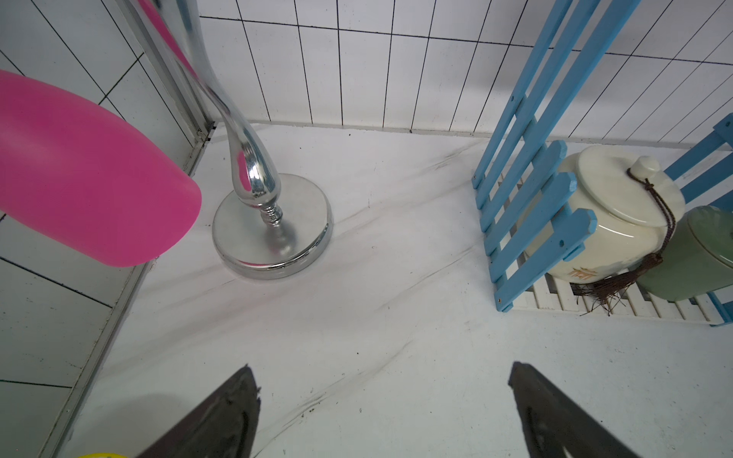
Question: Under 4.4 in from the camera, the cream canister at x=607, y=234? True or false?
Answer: False.

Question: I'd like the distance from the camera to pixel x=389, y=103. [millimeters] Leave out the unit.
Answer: 459

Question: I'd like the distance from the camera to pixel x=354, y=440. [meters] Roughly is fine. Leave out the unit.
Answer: 0.24

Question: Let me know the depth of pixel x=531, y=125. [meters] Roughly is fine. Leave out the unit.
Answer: 0.27

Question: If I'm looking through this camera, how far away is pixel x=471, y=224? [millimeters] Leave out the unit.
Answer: 374

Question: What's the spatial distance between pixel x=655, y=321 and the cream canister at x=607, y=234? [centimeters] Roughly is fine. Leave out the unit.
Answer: 20

